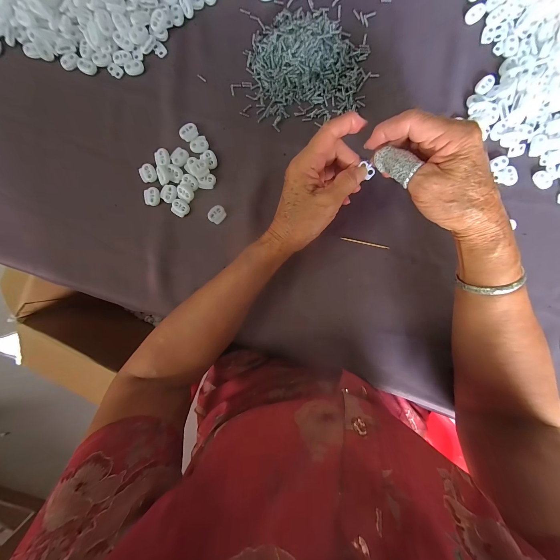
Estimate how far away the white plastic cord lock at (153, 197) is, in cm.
29.9
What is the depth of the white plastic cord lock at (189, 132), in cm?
29.3
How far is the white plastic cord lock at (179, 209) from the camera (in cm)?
30.0
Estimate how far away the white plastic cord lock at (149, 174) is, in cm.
29.6
